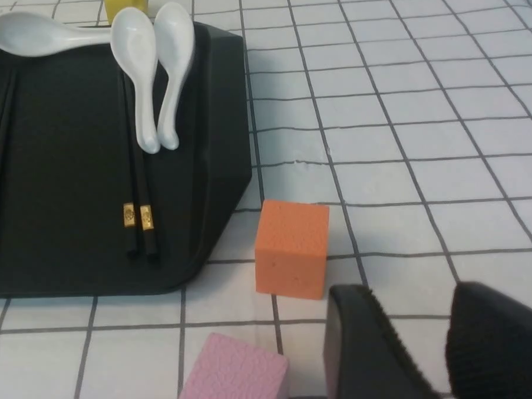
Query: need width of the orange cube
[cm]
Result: 3.4cm.
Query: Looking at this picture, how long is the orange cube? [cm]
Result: 4.9cm.
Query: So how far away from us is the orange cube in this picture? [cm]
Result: 26.0cm.
